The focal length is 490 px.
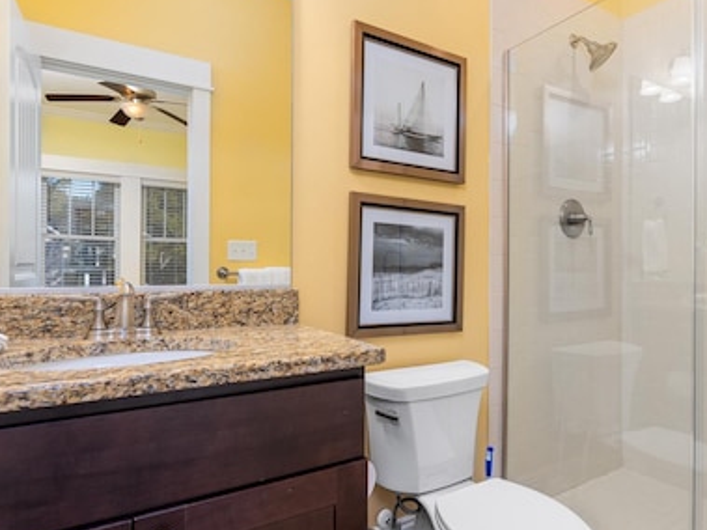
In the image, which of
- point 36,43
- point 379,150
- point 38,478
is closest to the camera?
point 38,478

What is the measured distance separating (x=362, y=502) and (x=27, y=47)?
1.32m

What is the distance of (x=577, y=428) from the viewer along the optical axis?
1924 mm

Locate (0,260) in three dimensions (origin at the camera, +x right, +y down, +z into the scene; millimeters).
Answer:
(-801, -12, 1253)

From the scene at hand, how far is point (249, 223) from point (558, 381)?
139 cm

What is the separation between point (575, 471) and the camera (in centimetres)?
191

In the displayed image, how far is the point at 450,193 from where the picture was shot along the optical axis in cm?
181

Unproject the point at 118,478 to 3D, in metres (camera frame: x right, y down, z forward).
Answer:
(-0.35, 0.33, 0.81)

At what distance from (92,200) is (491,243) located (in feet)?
4.41

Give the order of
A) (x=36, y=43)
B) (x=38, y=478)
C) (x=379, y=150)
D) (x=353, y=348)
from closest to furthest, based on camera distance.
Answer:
(x=38, y=478)
(x=353, y=348)
(x=36, y=43)
(x=379, y=150)

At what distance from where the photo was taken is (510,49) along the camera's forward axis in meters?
1.92

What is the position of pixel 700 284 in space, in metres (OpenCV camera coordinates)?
(1.29, 0.07, 1.64)

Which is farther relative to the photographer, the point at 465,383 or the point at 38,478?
the point at 465,383

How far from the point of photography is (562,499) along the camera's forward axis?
1.88 meters

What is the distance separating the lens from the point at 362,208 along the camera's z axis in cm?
164

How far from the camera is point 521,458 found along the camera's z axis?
1952mm

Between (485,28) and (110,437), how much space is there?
1.85 m

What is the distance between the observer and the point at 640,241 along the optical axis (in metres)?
1.86

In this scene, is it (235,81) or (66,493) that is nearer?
(66,493)

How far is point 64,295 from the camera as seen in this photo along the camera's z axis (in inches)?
50.2

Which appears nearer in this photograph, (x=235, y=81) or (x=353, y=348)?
(x=353, y=348)

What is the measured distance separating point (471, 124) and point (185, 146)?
104 centimetres

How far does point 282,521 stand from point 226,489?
127 millimetres
